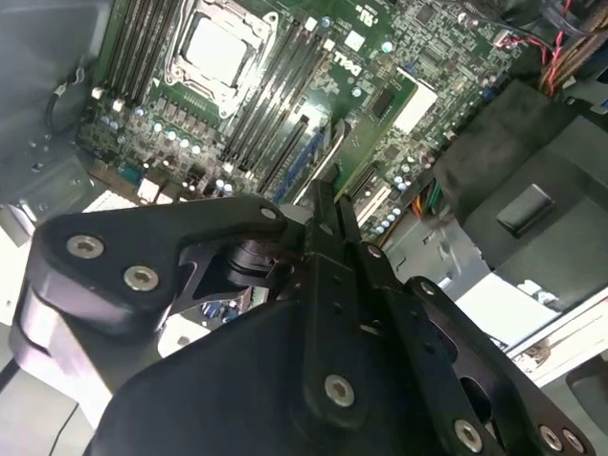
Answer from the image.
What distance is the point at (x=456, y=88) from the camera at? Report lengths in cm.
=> approximately 32.7cm
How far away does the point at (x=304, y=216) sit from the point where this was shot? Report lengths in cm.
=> approximately 13.4cm
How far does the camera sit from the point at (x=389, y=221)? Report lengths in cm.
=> approximately 40.1cm
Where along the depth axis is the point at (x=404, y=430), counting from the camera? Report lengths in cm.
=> approximately 7.0cm
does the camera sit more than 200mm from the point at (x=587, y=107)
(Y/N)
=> Y
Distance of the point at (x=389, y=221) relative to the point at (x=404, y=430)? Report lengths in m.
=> approximately 0.342m
